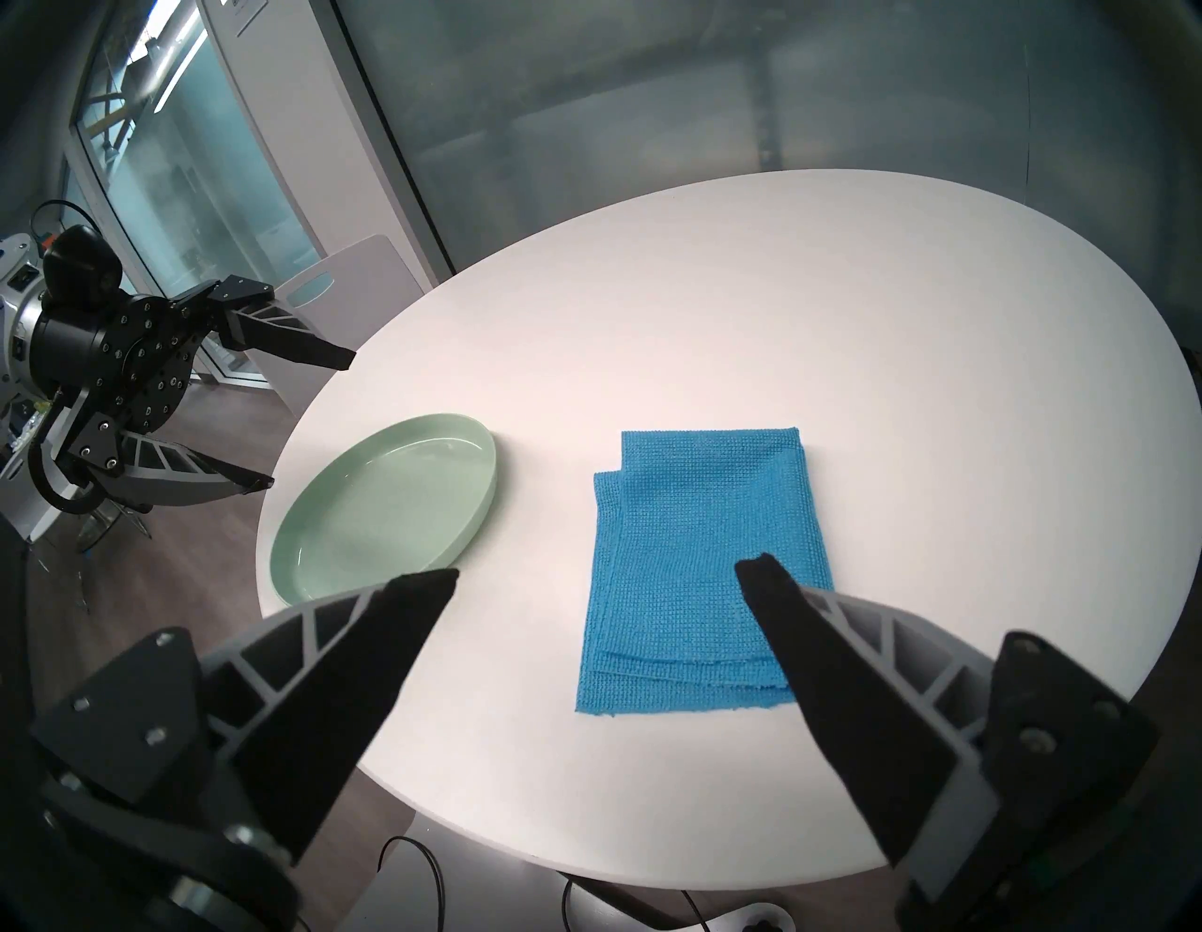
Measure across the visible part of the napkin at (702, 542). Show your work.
Physical size ≈ 14.3 cm
Endpoints: (700, 430), (706, 710)
Size in the image = √((706 − 700)² + (710 − 430)²) = 280 px
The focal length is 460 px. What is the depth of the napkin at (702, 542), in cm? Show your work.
Depth = focal length × physical size ÷ size in the image = 460 × 14.3 ÷ 280 = 23.5 cm
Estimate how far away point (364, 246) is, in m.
1.05
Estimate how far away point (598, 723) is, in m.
0.19
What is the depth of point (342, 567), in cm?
31.2
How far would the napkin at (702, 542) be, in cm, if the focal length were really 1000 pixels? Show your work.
Depth = focal length × physical size ÷ size in the image = 1000 × 14.3 ÷ 280 = 51.1 cm
